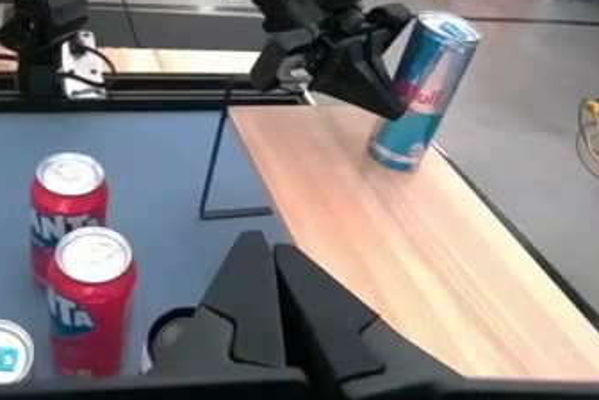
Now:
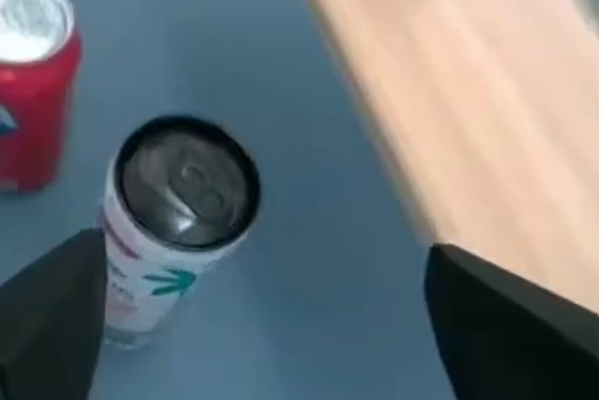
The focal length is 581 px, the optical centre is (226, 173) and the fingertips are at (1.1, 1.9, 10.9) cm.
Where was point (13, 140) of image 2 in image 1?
[90, 336]
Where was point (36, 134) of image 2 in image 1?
[106, 331]
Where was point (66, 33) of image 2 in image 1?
[127, 262]
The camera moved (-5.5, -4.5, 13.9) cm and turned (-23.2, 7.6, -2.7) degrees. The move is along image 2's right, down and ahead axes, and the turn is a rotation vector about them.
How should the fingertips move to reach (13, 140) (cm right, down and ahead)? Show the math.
Same point in image 1: (90, 336)
Lens distortion: small
With the camera's turn undone = (90, 336) rotated by (23.2, -7.6, 2.7) degrees = (8, 89)
Shift in y = 89 − 140 = -51 px
Pixels from centre = 89 − 173 = -84 px
Depth = (focal length × move down − pixels from centre × move ahead) ÷ shift = (581 × (-4.5) − (-84) × 13.9) ÷ (-51) = (-2614.5 − (-1167.6)) ÷ (-51) = -1446.9 ÷ (-51) = 28.4 cm
Right of the camera = (x − centre x) × depth ÷ focal length = (13 − 226) × 28.4 ÷ 581 = -10.4 cm
Down from the camera = (y − centre y) × depth ÷ focal length = (140 − 173) × 28.4 ÷ 581 = -1.6 cm
Offset = (right, down, depth) − fingertips = (-10.4, -1.6, 28.4) − (1.1, 1.9, 10.9) = (-11.5, -3.5, 17.5) cm
Between the fingers? no
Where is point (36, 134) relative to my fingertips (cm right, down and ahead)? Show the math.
Same point in image 1: (106, 331)
Lens distortion: small
With the camera's turn undone = (106, 331) rotated by (23.2, -7.6, 2.7) degrees = (24, 85)
Shift in y = 85 − 134 = -49 px
Pixels from centre = 85 − 173 = -88 px
Depth = (focal length × move down − pixels from centre × move ahead) ÷ shift = (581 × (-4.5) − (-88) × 13.9) ÷ (-49) = (-2614.5 − (-1223.2)) ÷ (-49) = -1391.3 ÷ (-49) = 28.4 cm
Right of the camera = (x − centre x) × depth ÷ focal length = (36 − 226) × 28.4 ÷ 581 = -9.3 cm
Down from the camera = (y − centre y) × depth ÷ focal length = (134 − 173) × 28.4 ÷ 581 = -1.9 cm
Offset = (right, down, depth) − fingertips = (-9.3, -1.9, 28.4) − (1.1, 1.9, 10.9) = (-10.4, -3.8, 17.5) cm
Between the fingers? no
